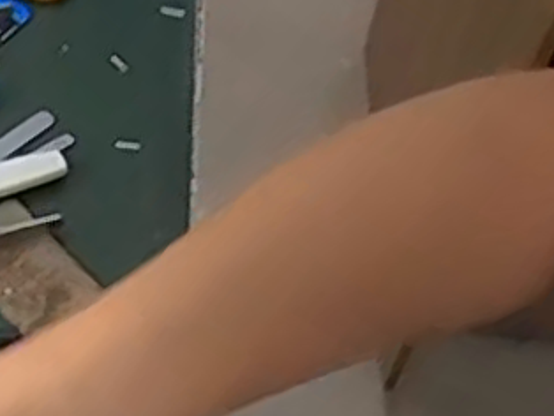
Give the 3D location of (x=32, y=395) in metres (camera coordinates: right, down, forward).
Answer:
(-0.053, 0.041, 0.228)

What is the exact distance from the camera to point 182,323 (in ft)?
0.838

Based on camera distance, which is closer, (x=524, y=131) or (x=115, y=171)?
(x=524, y=131)

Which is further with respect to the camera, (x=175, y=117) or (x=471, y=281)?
(x=175, y=117)

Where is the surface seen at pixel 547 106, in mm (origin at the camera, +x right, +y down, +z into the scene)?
(80, -30, 332)

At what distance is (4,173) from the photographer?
16.15 inches

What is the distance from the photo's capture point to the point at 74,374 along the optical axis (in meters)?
0.235

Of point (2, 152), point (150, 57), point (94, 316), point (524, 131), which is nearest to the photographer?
point (94, 316)

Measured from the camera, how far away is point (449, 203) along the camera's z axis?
314 mm

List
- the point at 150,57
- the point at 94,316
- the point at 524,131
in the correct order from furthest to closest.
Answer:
the point at 150,57 → the point at 524,131 → the point at 94,316

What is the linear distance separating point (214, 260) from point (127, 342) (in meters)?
0.034

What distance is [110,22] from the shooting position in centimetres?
49.2

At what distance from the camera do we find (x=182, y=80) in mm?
474

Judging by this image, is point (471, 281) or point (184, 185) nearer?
point (471, 281)

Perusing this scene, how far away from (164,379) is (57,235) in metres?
0.167

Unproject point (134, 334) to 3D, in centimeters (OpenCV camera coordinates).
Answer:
(-3.4, 3.0, 24.9)

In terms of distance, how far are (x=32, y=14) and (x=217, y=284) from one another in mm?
266

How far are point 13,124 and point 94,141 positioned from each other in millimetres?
36

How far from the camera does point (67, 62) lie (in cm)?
47.3

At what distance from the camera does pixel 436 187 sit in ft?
1.013

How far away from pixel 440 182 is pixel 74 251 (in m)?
0.158

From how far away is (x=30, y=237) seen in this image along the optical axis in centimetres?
40.1

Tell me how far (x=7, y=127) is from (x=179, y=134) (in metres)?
0.073
